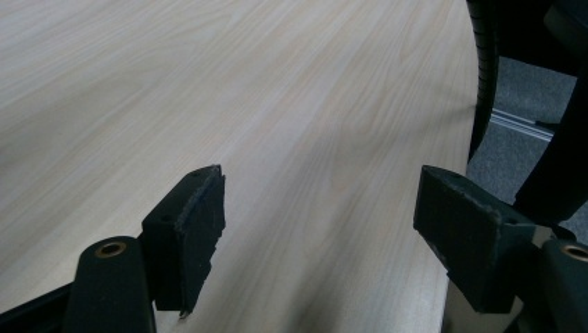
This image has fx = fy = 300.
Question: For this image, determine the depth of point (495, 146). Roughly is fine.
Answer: 42 inches

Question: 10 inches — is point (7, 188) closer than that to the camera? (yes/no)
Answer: yes

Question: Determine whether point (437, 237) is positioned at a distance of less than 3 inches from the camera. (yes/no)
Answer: no

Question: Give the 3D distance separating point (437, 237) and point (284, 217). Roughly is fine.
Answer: 3 inches

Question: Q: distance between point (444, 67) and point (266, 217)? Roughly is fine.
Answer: 8 inches

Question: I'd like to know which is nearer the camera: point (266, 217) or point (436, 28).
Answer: point (266, 217)

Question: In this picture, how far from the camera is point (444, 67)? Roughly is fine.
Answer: 10 inches

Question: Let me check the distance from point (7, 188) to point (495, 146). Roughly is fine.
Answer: 50 inches

